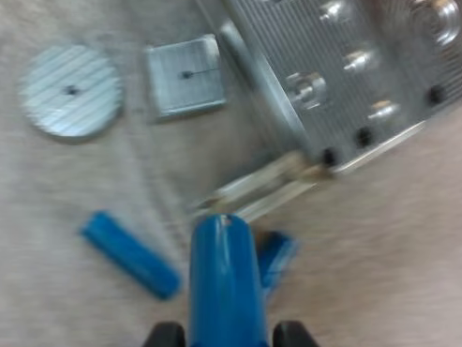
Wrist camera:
The metal plate at (x=71, y=91) is roughly 5 centimetres across.
Looking through the camera, the metal plate at (x=71, y=91) is about 30 centimetres away.
